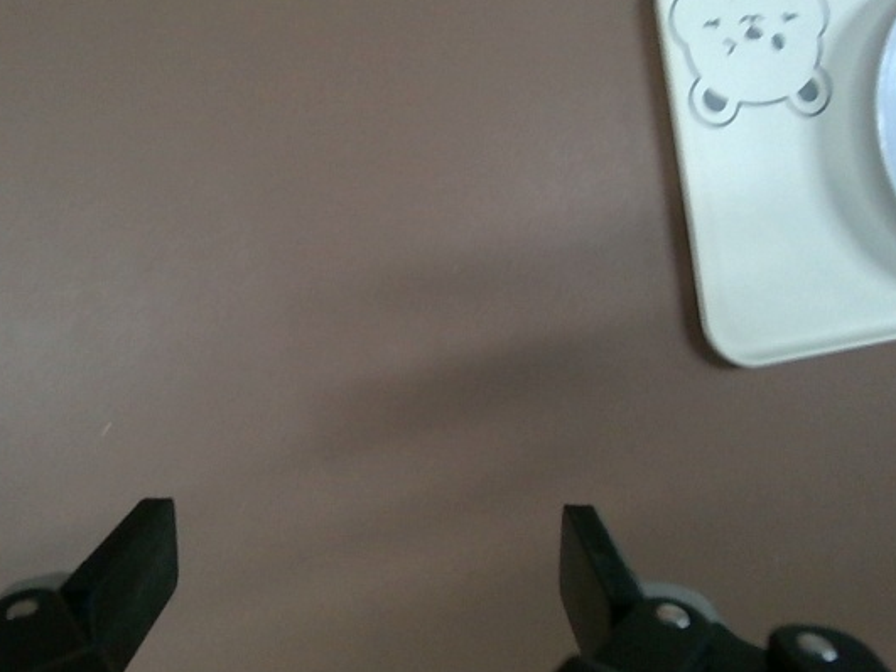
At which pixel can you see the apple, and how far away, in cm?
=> The camera can't see the apple from here.
